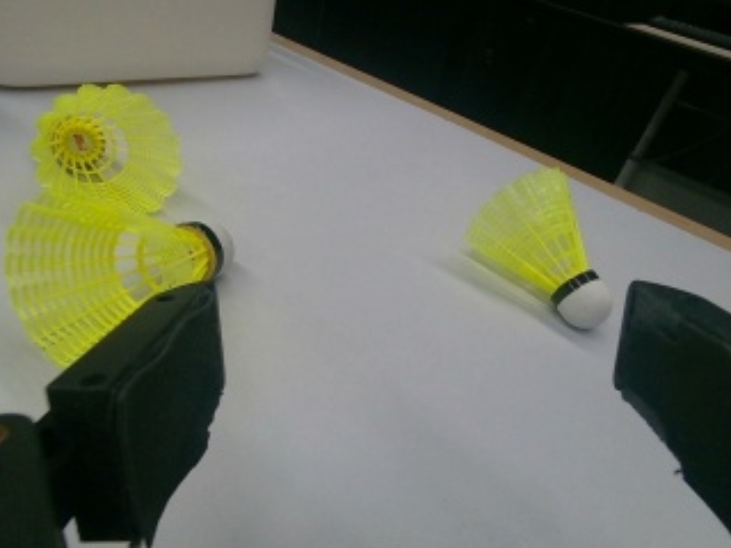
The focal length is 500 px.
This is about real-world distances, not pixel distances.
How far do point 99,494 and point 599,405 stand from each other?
0.204 meters

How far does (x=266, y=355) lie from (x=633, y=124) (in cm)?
162.8

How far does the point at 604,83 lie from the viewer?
149.1cm

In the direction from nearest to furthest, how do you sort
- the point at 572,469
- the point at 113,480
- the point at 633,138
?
the point at 113,480 < the point at 572,469 < the point at 633,138

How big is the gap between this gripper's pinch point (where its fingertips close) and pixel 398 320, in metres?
0.120

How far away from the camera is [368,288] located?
0.809 ft

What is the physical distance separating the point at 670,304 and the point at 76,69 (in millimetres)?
402

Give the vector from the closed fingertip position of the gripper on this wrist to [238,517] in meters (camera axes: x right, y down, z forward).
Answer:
(-0.049, 0.065, 0.034)

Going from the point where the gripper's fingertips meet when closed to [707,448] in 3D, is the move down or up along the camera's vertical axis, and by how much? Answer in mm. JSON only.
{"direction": "down", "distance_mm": 20}

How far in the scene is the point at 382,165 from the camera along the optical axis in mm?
372

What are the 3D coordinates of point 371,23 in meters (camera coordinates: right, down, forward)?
(0.018, -0.743, 1.470)

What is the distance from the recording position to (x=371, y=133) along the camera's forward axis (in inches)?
16.46

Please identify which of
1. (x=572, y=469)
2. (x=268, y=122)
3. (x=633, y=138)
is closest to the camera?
(x=572, y=469)

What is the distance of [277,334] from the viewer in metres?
0.209

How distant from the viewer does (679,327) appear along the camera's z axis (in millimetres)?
78

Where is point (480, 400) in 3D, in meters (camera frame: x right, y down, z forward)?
(0.047, 0.052, 0.201)

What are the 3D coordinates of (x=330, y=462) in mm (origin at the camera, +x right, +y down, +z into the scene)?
(-12, 63, 166)

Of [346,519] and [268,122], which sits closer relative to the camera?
[346,519]

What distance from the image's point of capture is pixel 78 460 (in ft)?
0.205

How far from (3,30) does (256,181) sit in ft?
0.605

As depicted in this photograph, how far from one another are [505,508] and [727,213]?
1.684 m

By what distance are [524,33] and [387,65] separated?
1.356 feet

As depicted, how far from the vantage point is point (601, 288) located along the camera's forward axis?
0.242 m

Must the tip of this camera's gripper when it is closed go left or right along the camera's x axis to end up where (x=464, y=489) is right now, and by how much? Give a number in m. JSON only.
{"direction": "right", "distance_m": 0.022}

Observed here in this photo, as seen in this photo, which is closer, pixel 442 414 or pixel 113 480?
pixel 113 480

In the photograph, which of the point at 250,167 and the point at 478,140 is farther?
the point at 478,140

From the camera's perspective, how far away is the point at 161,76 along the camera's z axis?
40.1 cm
